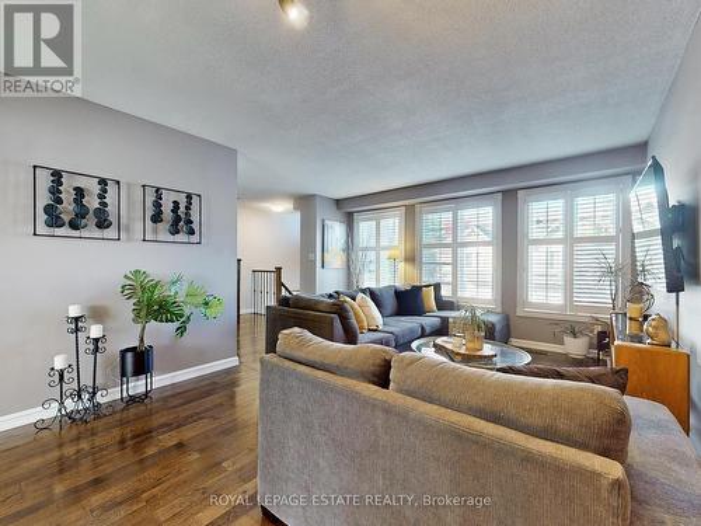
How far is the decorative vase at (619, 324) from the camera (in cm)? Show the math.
Opposite edges: (617, 311), (620, 341)
Real size ≈ 26.7 cm
Apparent size = √((620 − 617)² + (341 − 311)²) = 30 px
Focal length ≈ 330 px
Distance = focal length × real size / apparent size = 330 × 26.7 / 30 = 293.7 cm
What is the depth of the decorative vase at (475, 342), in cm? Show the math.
Opposite edges: (475, 330), (474, 352)
Real size ≈ 17.9 cm
Apparent size = √((475 − 474)² + (352 − 330)²) = 22 px
Distance = focal length × real size / apparent size = 330 × 17.9 / 22 = 268.5 cm
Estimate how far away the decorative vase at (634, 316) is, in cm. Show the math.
Opposite edges: (635, 303), (634, 334)
Real size ≈ 24.4 cm
Apparent size = √((635 − 634)² + (334 − 303)²) = 31 px
Distance = focal length × real size / apparent size = 330 × 24.4 / 31 = 259.7 cm
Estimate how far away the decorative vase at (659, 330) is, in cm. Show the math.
Opposite edges: (658, 313), (658, 346)
Real size ≈ 20.7 cm
Apparent size = 346 − 313 = 33 px
Distance = focal length × real size / apparent size = 330 × 20.7 / 33 = 207.0 cm
